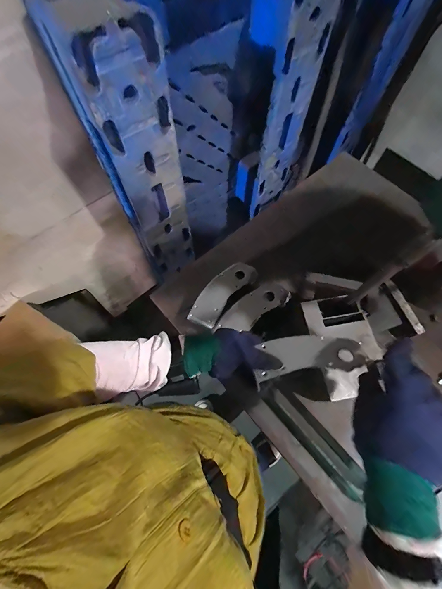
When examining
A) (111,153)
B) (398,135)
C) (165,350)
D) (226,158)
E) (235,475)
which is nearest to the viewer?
(235,475)

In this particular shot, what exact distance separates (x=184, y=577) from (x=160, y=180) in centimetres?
65.3

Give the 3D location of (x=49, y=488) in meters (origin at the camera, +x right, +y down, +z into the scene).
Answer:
(-0.114, 0.129, 0.176)

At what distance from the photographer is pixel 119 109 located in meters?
0.449

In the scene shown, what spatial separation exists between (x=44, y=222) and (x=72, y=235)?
9.4 cm

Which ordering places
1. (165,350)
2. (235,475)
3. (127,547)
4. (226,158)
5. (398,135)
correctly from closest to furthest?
(127,547) → (235,475) → (165,350) → (226,158) → (398,135)

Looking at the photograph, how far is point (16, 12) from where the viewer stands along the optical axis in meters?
0.500

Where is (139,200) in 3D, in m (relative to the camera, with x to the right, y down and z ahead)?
(-0.198, -0.228, 0.643)

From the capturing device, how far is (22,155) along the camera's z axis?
551 millimetres

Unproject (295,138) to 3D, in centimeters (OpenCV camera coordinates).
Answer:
(23.2, -48.4, 82.5)

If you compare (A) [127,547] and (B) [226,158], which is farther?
(B) [226,158]

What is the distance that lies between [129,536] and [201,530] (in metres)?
0.062

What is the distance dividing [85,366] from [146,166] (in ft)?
1.410

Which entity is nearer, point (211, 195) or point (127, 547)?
point (127, 547)

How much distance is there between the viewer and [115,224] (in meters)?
0.870

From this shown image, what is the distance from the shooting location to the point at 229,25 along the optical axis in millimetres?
546

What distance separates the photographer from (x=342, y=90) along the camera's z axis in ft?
2.981

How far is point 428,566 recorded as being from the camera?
231mm

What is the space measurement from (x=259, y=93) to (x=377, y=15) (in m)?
0.372

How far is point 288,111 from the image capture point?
711 mm

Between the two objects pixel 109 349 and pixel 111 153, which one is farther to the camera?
pixel 111 153

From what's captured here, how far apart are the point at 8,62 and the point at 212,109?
440 mm

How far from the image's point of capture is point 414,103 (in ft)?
3.743
